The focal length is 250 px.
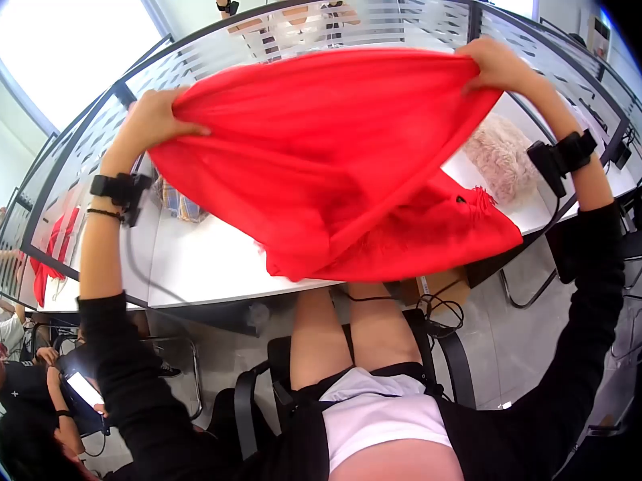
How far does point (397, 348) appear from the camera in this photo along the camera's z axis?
524 mm

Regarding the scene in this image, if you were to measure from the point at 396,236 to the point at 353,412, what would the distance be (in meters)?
0.310

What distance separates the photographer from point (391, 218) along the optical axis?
1.499ft

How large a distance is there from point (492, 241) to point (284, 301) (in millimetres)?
829

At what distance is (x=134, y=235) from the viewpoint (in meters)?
0.445

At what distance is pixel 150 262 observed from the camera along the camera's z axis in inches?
19.72

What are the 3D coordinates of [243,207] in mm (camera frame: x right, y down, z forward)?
(-109, -46, 332)

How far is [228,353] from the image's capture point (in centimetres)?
114.9

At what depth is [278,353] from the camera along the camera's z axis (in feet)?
2.041

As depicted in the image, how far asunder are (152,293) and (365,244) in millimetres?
476

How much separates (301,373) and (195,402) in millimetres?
817

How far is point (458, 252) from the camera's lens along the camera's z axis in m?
0.409

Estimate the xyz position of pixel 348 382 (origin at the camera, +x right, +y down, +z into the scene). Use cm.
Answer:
(6.1, 28.6, 43.7)

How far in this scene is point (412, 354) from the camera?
52.5 cm

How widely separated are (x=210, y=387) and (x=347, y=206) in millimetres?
1179

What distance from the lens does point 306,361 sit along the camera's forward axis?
556 millimetres

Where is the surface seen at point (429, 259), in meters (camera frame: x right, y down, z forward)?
(0.195, 0.034, 0.412)
